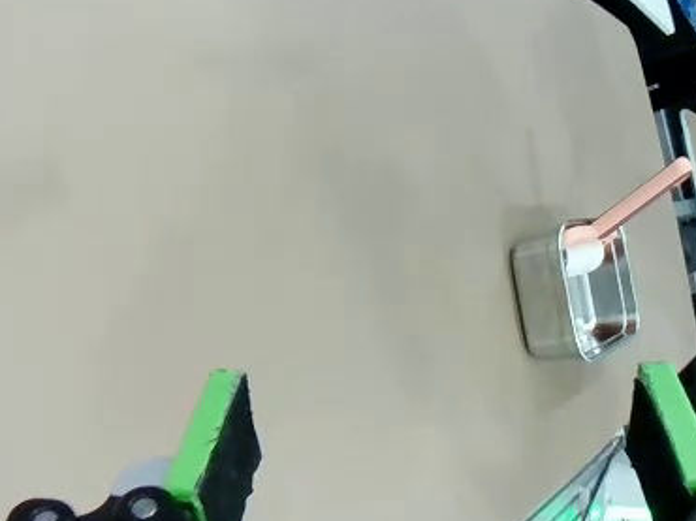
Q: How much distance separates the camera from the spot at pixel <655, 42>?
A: The spot at pixel <655, 42> sits about 183.0 centimetres away.
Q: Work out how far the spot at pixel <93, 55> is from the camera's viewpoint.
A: The depth is 31.3 centimetres.
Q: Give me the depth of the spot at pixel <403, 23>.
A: Roughly 52.8 centimetres.
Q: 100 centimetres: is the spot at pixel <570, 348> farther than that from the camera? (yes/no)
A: no
